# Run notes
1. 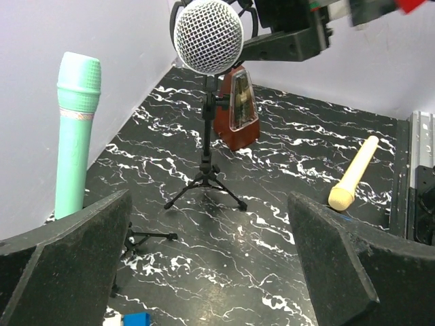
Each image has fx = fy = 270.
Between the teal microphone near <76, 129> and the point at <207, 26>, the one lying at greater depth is the teal microphone near <76, 129>.
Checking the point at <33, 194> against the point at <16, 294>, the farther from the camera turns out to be the point at <33, 194>.
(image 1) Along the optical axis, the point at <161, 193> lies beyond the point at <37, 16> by sixteen centimetres.
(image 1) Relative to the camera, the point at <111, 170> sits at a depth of sixty-seven centimetres.
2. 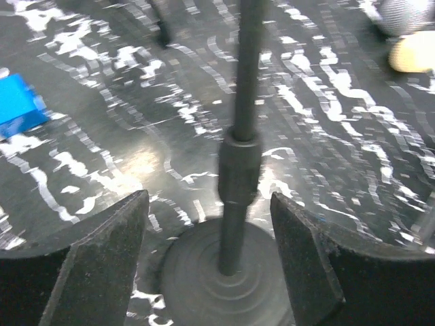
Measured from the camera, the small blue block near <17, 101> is twenty-one centimetres away.
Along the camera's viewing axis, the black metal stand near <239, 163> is thirteen centimetres out.
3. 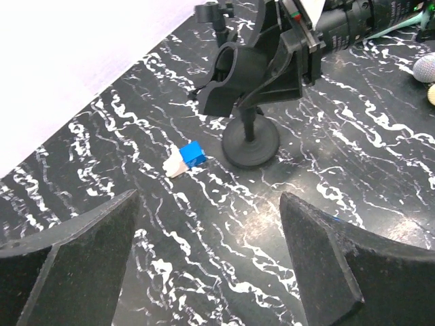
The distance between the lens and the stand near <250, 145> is fifty centimetres.
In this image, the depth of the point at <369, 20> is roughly twenty-six centimetres.
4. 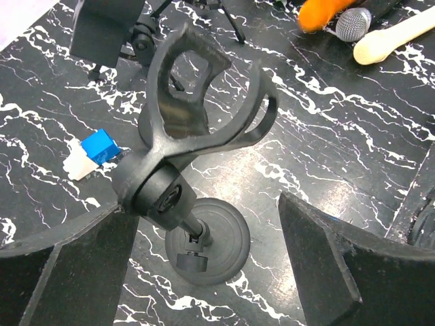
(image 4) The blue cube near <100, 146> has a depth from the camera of thirty-eight centimetres.
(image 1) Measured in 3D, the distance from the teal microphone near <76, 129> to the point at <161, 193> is thirty-five centimetres.
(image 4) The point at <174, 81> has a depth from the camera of forty-three centimetres.
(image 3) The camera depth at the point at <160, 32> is sixty-four centimetres.
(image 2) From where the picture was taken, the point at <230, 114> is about twenty-nine centimetres away.
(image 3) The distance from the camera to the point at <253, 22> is sixty-two centimetres.
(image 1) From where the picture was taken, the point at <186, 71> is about eighty-nine centimetres away.
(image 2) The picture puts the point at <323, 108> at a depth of thirty-two centimetres.
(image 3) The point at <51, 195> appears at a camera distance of fifty-six centimetres.
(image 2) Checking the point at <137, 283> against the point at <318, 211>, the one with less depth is the point at <137, 283>.
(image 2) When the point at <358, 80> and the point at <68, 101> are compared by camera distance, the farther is the point at <358, 80>.
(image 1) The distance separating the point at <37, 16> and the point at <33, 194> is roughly thirty-five centimetres.
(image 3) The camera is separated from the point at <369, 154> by forty-six centimetres.
